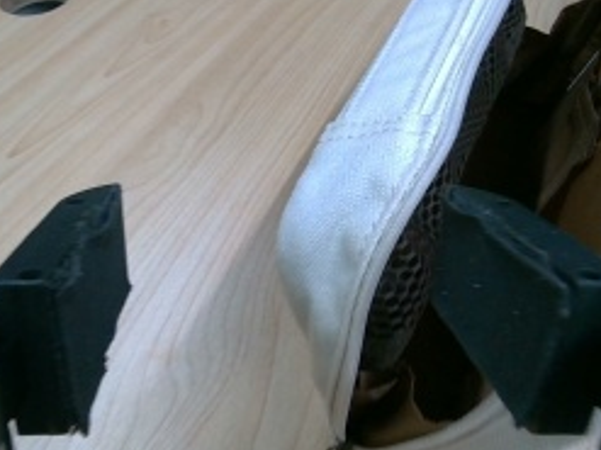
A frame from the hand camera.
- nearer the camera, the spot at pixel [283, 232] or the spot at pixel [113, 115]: the spot at pixel [283, 232]
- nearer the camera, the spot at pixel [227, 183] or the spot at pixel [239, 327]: the spot at pixel [239, 327]
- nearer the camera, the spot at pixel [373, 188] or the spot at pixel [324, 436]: the spot at pixel [373, 188]
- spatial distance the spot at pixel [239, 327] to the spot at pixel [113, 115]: 14 cm
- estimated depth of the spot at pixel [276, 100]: 29 cm
